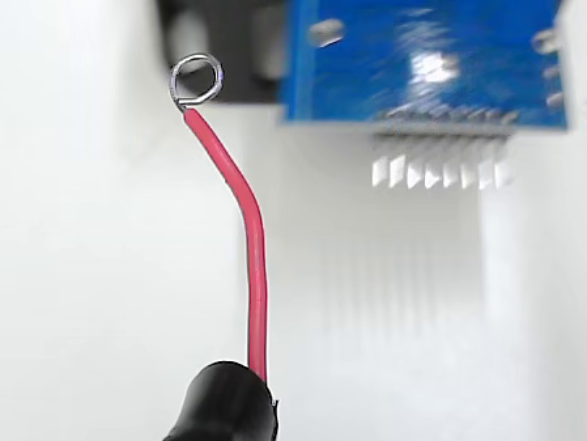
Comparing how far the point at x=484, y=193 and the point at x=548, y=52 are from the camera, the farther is the point at x=484, y=193.
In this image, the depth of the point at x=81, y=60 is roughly 37 centimeters.
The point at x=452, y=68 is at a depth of 26 centimeters.
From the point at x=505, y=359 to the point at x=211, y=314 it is 11 centimeters.
